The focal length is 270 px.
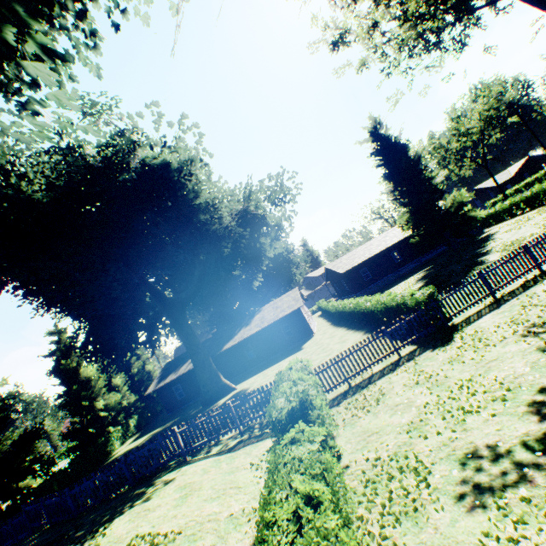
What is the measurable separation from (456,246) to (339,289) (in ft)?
56.0

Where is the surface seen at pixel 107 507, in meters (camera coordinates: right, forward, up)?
(-6.16, 10.13, -8.69)

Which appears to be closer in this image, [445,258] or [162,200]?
[162,200]

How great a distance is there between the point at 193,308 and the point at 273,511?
2858cm

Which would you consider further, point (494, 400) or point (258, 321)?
point (258, 321)

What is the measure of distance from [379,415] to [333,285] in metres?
39.1

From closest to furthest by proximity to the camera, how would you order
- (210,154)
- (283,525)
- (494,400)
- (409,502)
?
1. (283,525)
2. (409,502)
3. (494,400)
4. (210,154)

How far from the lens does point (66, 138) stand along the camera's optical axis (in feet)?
63.9

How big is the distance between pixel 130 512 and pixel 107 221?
1606 centimetres

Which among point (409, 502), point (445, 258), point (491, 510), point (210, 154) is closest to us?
point (491, 510)

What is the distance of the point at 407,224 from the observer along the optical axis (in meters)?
36.4

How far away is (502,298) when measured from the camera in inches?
463

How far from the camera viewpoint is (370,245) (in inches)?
1619

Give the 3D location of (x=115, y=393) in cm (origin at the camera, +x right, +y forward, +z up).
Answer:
(-2036, 3531, -1561)

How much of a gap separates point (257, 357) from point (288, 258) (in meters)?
23.6

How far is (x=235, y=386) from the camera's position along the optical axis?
2520 centimetres

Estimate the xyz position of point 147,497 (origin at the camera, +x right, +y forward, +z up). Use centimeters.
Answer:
(-410, 890, -733)

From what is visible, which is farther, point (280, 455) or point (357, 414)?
point (357, 414)

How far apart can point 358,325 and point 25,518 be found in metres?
22.8

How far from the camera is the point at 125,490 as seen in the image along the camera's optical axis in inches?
433

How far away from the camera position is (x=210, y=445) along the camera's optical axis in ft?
41.1

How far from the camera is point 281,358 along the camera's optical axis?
90.4 feet

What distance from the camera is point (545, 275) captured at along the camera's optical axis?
1137 centimetres
